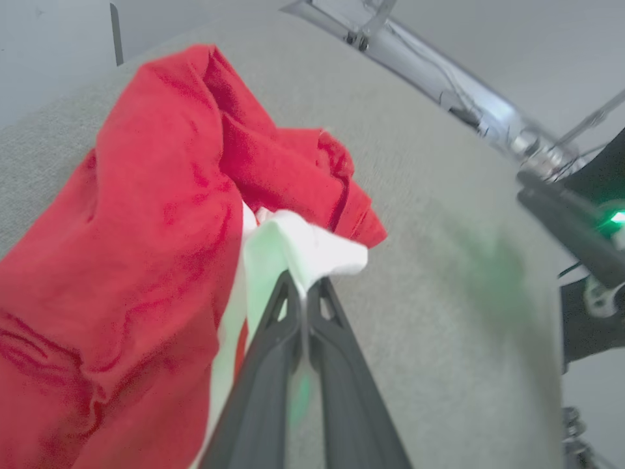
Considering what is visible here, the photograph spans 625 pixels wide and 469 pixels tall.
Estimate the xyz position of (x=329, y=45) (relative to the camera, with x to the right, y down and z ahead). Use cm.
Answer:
(2.0, -22.4, 36.8)

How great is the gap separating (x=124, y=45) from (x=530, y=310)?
0.54 meters

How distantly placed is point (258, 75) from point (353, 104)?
97 mm

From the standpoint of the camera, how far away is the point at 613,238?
20.7 cm

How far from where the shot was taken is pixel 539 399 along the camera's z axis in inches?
8.92

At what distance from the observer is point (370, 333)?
0.19 m

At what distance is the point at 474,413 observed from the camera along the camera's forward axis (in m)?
0.20

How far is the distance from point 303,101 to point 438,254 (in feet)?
0.59

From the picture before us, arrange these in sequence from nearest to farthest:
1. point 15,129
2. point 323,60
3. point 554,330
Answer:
point 15,129
point 554,330
point 323,60

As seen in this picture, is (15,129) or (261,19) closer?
(15,129)

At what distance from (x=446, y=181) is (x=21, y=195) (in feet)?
1.05

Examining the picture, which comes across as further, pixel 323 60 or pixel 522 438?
pixel 323 60

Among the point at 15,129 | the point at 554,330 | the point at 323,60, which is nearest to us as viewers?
the point at 15,129

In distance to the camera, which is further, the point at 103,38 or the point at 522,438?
the point at 103,38

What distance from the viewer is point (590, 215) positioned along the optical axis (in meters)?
0.22

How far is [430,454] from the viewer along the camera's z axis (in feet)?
0.57

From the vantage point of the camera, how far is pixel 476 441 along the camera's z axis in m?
0.19

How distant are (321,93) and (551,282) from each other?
27.9cm

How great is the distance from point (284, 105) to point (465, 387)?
0.26 metres

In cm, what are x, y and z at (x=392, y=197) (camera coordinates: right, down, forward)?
(6.5, -3.1, 25.9)

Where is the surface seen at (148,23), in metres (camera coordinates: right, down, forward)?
(-0.224, -0.287, 0.409)

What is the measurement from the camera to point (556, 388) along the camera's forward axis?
0.788 ft

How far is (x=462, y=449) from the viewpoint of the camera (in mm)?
183
